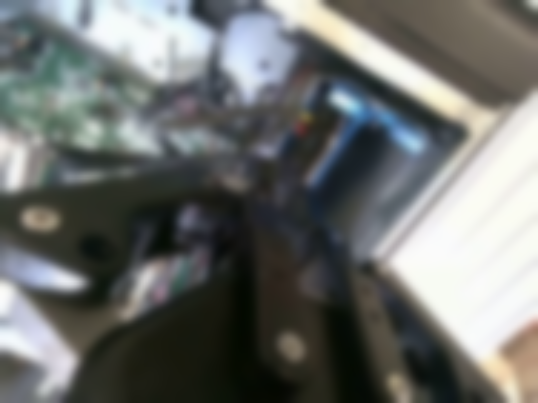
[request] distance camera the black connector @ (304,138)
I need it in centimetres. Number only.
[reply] 15.8
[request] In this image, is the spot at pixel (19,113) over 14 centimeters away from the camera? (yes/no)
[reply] Yes
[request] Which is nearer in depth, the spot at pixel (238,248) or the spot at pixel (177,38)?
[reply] spot at pixel (238,248)
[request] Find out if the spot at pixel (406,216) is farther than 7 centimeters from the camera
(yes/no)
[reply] Yes
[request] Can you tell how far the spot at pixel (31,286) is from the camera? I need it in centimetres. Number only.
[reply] 6.4
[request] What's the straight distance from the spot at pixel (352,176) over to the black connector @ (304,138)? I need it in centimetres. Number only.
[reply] 11.1
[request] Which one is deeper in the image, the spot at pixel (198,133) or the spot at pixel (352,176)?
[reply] spot at pixel (198,133)
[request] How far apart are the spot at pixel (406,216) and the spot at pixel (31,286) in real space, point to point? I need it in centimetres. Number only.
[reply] 14.7
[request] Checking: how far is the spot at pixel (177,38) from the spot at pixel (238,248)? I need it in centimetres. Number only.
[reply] 15.6
